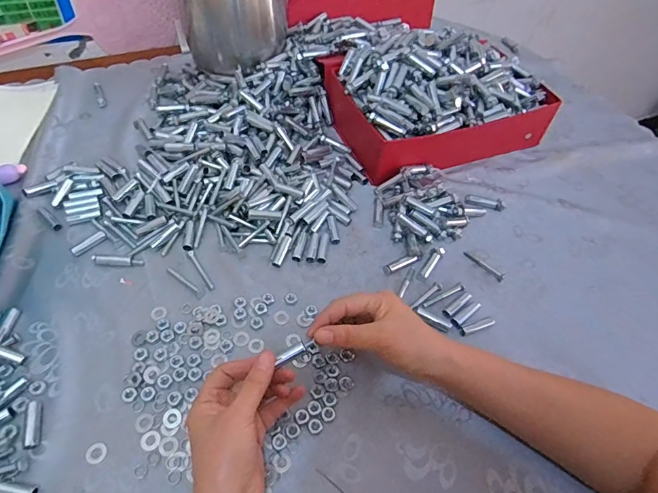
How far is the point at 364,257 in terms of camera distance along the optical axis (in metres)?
0.507

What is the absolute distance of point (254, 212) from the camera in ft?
1.637

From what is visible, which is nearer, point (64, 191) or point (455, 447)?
point (455, 447)

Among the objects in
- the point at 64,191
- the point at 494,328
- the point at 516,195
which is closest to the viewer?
the point at 494,328

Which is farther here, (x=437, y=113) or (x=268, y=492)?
(x=437, y=113)

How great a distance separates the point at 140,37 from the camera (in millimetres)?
744

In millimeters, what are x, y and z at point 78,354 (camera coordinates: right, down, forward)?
(-247, 107, 406)

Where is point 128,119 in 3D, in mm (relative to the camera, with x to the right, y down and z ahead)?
(-300, -190, 620)

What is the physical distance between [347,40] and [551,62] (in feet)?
1.404

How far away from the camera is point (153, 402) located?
1.253ft

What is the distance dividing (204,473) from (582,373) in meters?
0.389

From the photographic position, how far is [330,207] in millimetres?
539

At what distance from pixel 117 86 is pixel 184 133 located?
0.616ft

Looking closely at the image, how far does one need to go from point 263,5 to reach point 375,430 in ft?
1.967

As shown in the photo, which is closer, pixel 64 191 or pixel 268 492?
pixel 268 492

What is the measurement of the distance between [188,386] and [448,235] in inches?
13.73

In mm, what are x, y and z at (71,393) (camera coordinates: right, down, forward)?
(-240, 137, 384)

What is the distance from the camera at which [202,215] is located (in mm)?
515

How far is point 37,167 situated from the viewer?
54.3 centimetres

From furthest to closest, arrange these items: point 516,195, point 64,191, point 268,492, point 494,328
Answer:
point 516,195 → point 64,191 → point 494,328 → point 268,492

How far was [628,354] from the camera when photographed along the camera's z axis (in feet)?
1.514

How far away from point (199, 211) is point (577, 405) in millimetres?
440

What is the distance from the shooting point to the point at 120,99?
649mm
